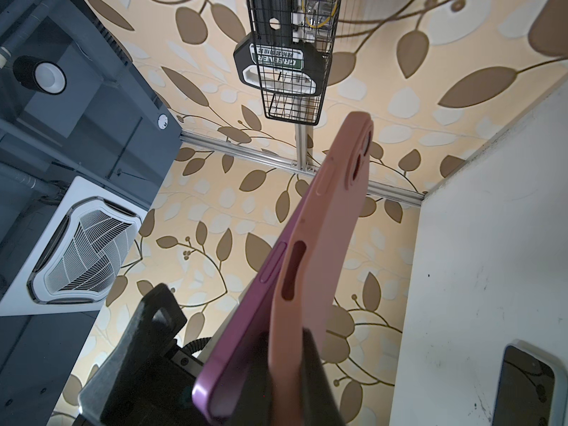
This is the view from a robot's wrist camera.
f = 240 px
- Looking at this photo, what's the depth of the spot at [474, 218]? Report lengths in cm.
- Close to 47.2 centimetres.
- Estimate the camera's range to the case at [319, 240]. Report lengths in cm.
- Somewhere near 9.7 centimetres.
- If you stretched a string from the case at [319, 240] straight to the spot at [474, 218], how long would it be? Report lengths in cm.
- Best guess: 51.9 centimetres.
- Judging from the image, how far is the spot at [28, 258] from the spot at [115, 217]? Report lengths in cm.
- About 61.6 centimetres.
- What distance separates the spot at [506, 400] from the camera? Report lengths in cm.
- The depth is 29.9 centimetres.
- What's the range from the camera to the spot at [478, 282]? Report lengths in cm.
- 41.5 centimetres, roughly.
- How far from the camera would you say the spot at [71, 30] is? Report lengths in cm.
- Depth: 149.7 centimetres.
